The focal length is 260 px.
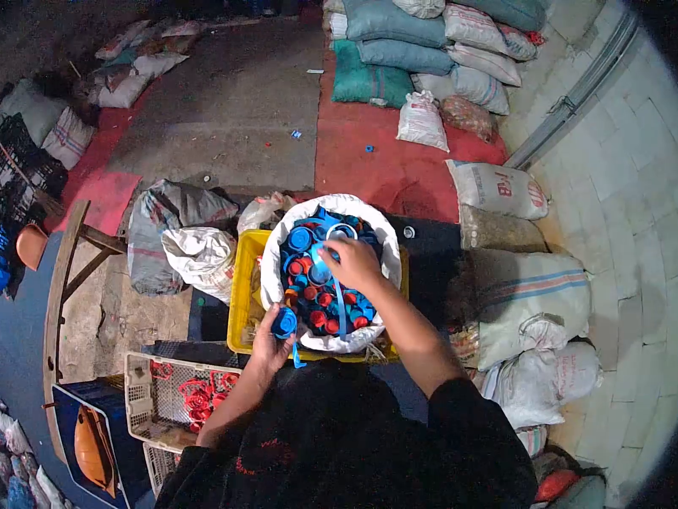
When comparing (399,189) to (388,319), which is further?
(399,189)

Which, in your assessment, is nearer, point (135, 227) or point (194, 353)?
point (194, 353)

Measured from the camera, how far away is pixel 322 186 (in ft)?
5.284

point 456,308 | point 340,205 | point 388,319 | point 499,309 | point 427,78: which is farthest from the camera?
point 427,78

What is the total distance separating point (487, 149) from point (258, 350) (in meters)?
2.373

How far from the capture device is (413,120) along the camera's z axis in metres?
1.683

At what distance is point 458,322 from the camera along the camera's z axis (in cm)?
125.1

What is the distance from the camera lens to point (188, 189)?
49.48 inches

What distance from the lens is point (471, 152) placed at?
6.257 ft

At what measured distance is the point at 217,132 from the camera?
68.01 inches

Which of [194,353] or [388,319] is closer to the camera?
[388,319]

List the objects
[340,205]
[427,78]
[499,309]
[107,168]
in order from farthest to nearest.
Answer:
[427,78]
[107,168]
[499,309]
[340,205]

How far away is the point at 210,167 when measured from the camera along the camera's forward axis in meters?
1.591

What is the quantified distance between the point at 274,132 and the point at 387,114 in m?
0.923

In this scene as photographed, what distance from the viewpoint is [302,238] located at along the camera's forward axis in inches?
24.82

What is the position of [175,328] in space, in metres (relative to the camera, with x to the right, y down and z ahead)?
(-0.947, 0.437, 1.260)

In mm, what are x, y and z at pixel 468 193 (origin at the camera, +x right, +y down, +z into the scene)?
(855, -393, 1517)

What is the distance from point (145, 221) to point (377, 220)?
116.3 centimetres

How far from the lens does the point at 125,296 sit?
1263 mm

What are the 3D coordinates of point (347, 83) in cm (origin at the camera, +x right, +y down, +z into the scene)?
(9.9, -141.3, 181.8)

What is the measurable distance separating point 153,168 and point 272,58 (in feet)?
5.470

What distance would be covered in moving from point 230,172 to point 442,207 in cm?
143.9

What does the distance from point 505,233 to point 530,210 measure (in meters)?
0.348
